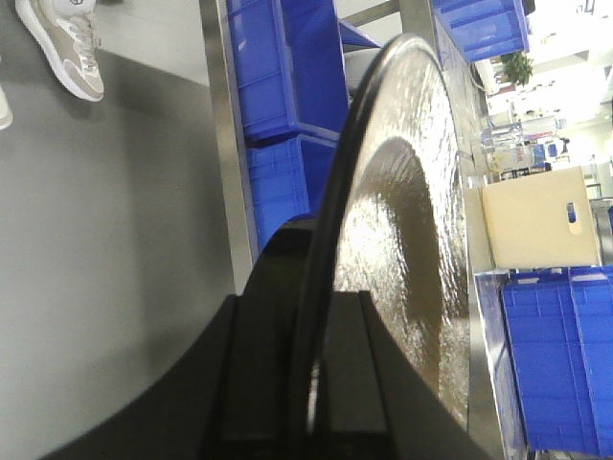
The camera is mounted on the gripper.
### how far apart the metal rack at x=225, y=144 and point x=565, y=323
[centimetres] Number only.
93.8

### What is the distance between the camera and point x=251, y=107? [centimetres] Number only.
110.8

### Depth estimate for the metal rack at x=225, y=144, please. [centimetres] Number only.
108.5

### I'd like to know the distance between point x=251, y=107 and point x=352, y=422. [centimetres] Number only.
107.8

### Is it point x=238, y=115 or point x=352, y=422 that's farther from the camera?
point x=238, y=115

